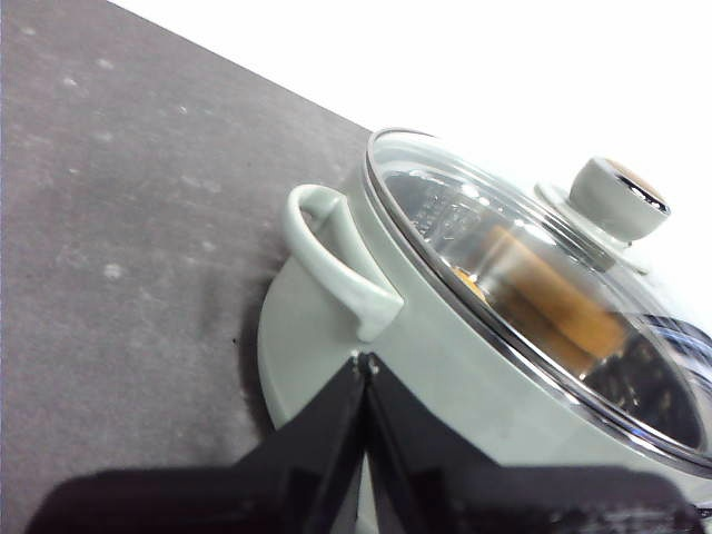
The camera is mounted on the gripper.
- camera-to-knob at pixel <617, 199> distance: 9 inches.
- the surface at <517, 361> depth from viewpoint: 7 inches.
- distance from camera to the surface at <234, 431>: 10 inches.
- range delta the surface at <59, 253> minus the surface at <305, 314>: 2 inches.
- range to the surface at <332, 21>: 27 inches.
